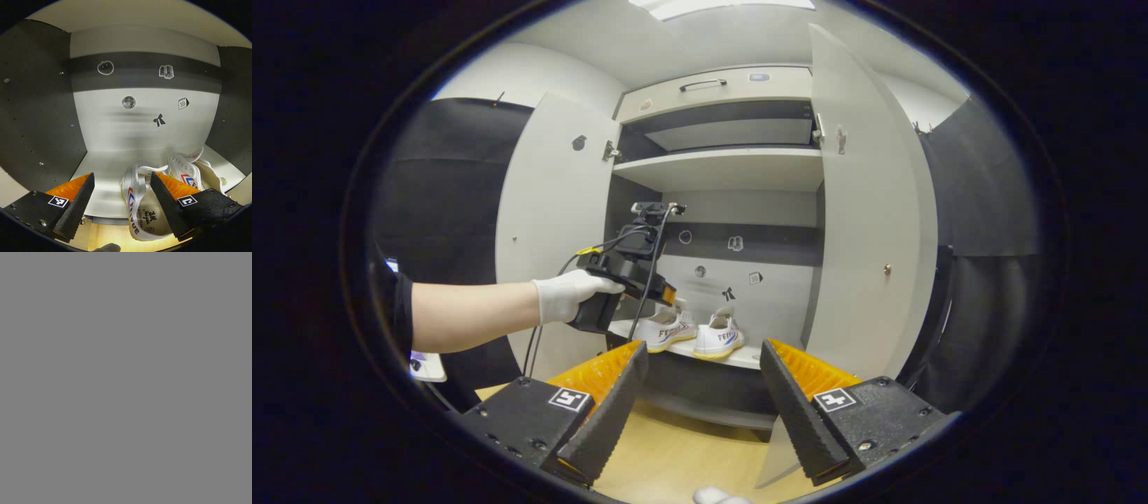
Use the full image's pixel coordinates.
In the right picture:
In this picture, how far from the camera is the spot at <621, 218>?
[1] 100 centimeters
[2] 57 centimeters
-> [2] 57 centimeters
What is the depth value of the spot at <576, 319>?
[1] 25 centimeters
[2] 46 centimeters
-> [1] 25 centimeters
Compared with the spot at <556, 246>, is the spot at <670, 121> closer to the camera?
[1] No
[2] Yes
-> [1] No
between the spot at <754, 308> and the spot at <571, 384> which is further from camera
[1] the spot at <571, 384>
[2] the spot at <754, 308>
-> [2] the spot at <754, 308>
